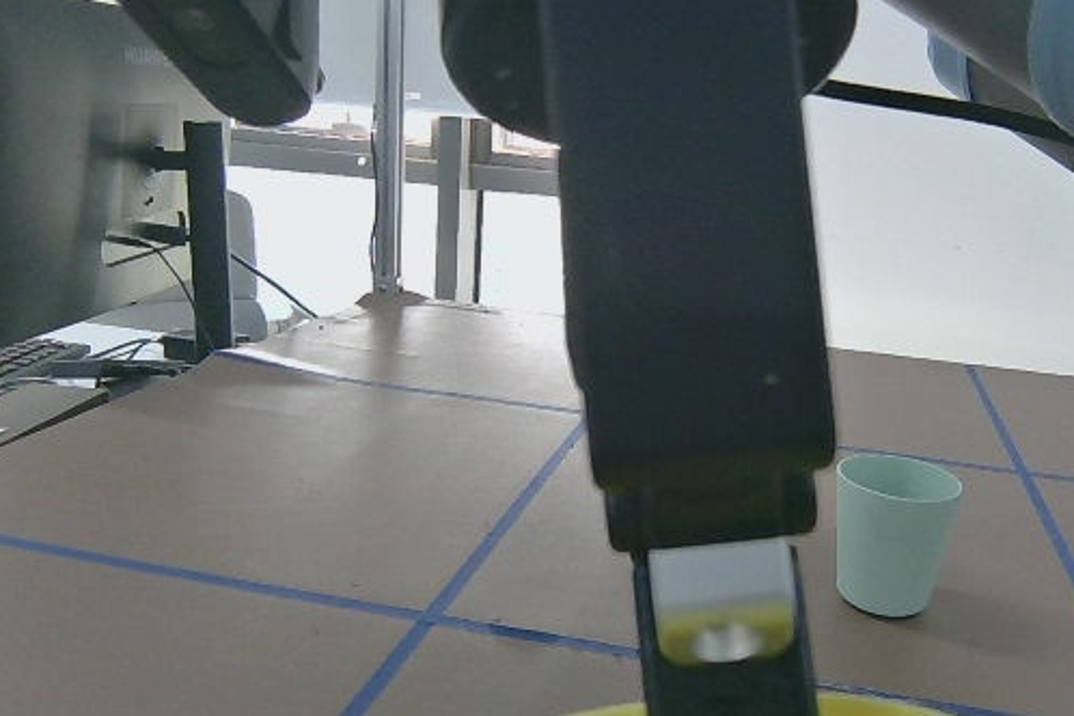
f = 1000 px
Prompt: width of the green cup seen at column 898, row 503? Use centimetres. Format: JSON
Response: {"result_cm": 6.6}

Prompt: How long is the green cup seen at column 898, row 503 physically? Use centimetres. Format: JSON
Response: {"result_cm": 10.0}

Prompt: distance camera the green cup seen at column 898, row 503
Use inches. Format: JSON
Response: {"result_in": 23.5}

